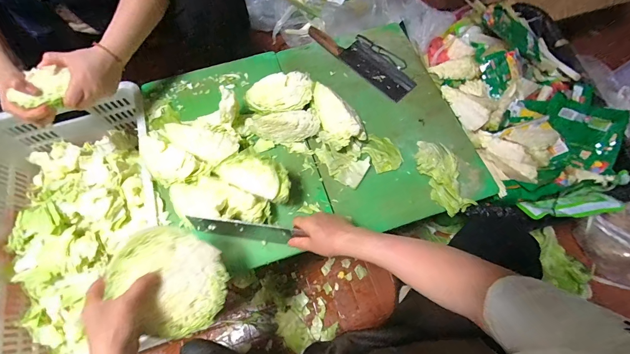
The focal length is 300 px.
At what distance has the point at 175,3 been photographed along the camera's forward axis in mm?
854

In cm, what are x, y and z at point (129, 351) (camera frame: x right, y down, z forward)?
(-22.8, 21.4, 37.4)

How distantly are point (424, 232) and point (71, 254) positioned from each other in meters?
0.908

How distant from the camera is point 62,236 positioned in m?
0.699

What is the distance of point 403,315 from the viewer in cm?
50.0

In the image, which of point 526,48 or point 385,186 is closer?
point 385,186

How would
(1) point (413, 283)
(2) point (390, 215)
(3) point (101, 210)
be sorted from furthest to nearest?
(3) point (101, 210) > (2) point (390, 215) > (1) point (413, 283)

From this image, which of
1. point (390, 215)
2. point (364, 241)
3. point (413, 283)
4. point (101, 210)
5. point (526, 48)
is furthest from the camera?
point (526, 48)

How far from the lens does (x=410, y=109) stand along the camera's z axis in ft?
2.469

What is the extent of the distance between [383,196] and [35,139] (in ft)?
3.188

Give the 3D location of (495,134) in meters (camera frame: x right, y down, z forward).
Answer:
(0.454, -0.106, 0.765)

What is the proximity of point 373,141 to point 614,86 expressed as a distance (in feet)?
2.934

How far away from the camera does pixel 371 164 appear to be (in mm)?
690

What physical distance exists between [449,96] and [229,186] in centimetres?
57.8

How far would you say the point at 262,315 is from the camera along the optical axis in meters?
0.852

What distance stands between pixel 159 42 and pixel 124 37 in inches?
10.67

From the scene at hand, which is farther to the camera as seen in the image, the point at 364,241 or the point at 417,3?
the point at 417,3

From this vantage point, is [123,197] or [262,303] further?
[262,303]

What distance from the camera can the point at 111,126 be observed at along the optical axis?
2.988 feet

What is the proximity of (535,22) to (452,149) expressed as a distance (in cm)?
57.4

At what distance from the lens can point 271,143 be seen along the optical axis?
2.327 feet

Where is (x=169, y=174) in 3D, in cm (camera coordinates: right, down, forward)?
(-30.8, -0.5, 64.8)

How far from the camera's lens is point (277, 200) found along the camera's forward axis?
1.897ft
